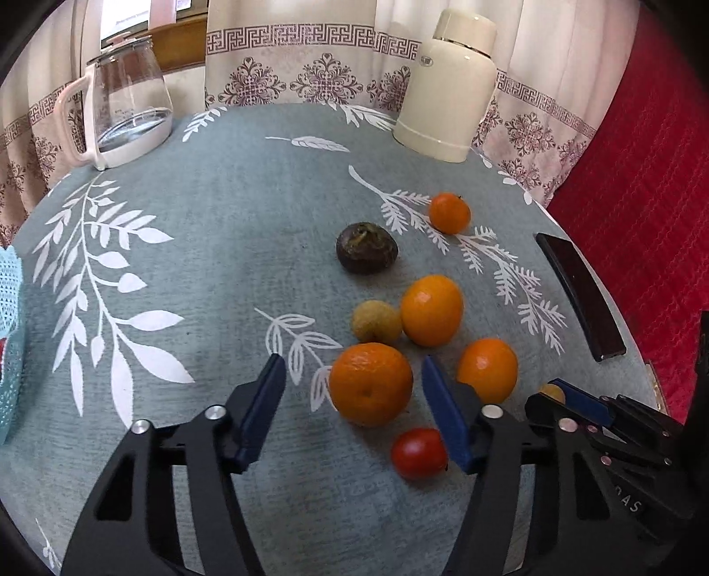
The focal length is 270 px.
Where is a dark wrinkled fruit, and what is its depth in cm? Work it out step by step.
Position in the image: (365, 247)
Edge pixels: (336, 248), (398, 248)
Apparent size = 398 - 336 = 62 px
Actual size ≈ 4.3 cm
Distance = focal length · actual size / apparent size = 270 · 4.3 / 62 = 18.7 cm
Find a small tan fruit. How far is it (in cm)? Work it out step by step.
Position in the image: (376, 322)
Edge pixels: (351, 319), (402, 324)
Apparent size = √((402 - 351)² + (324 - 319)²) = 51 px
Actual size ≈ 2.8 cm
Distance = focal length · actual size / apparent size = 270 · 2.8 / 51 = 14.8 cm
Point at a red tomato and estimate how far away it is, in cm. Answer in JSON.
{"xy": [418, 453], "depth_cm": 10.2}
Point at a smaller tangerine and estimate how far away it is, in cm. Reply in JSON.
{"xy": [449, 212], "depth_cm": 21.8}
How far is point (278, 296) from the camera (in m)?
0.167
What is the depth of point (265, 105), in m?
0.397
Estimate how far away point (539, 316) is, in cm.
19.0
